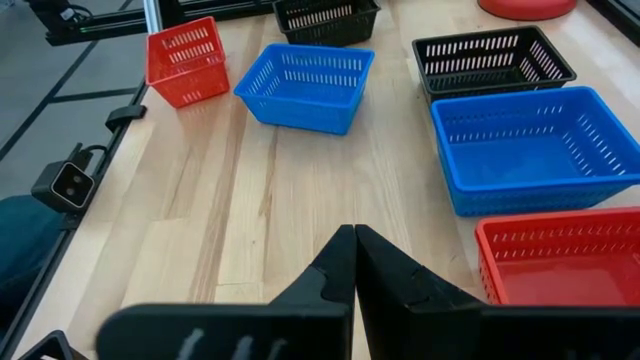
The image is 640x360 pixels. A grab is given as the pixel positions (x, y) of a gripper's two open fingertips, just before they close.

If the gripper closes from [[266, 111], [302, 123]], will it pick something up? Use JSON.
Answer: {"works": false, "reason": "too_narrow"}

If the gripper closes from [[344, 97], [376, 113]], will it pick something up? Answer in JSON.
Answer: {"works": true}

